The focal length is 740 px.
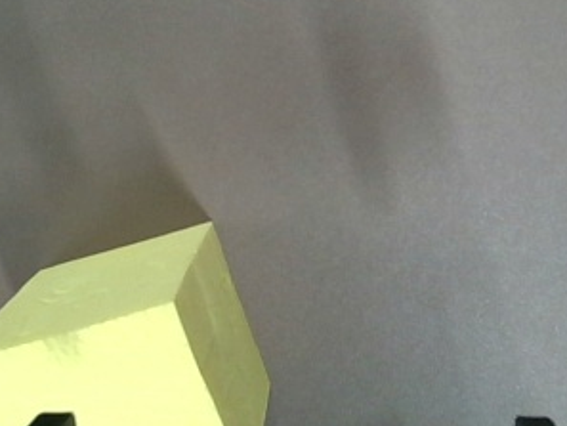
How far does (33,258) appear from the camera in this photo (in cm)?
24.4

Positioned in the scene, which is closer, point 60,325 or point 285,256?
point 60,325

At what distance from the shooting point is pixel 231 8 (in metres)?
0.22

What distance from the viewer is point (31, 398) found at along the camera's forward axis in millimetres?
186

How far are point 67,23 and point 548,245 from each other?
162mm

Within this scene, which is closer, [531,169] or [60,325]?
[60,325]

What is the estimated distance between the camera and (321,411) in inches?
9.99

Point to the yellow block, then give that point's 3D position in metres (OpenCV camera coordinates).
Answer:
[115,392], at (-0.040, 0.043, 0.185)

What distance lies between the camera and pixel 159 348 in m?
0.18

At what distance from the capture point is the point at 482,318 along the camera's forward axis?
239 millimetres

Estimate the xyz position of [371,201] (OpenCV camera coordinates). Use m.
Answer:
(0.028, -0.004, 0.230)

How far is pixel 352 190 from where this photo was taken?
0.23 meters

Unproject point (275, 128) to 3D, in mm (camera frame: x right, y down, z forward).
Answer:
(-2, -26, 226)

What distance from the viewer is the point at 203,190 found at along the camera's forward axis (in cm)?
23.3

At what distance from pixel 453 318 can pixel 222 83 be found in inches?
4.15

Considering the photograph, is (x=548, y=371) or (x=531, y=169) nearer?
(x=531, y=169)

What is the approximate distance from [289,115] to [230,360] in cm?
7.4

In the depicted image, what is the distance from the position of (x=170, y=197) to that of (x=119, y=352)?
65mm
